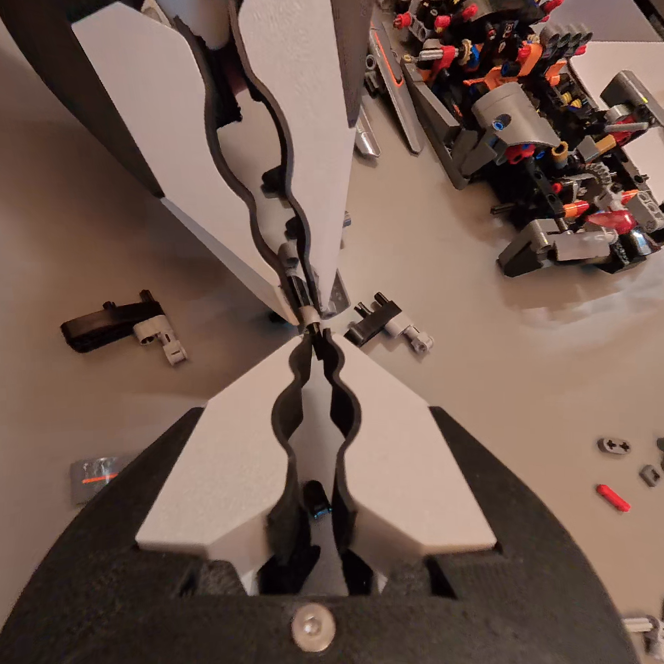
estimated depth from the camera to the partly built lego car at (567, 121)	23.5 centimetres
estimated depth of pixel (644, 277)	24.6 centimetres
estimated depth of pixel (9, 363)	15.2 centimetres
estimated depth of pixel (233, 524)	6.2 centimetres
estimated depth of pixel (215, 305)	18.2 centimetres
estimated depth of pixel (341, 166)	12.5 centimetres
